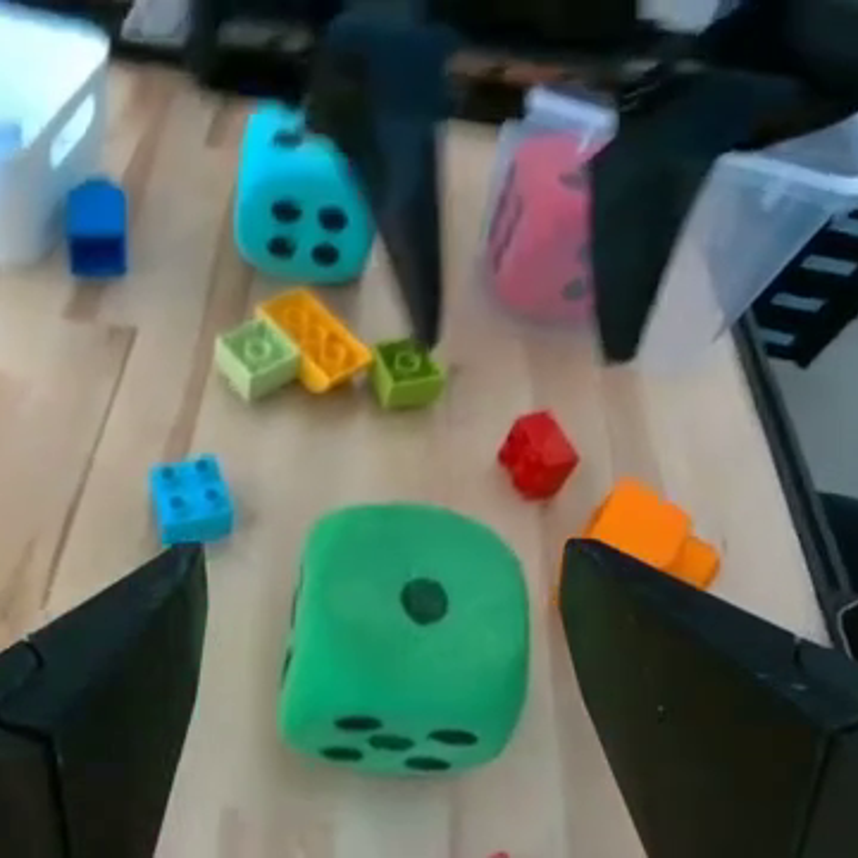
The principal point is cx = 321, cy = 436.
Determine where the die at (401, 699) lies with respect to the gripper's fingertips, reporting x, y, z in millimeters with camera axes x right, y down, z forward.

(16, 65, 138)

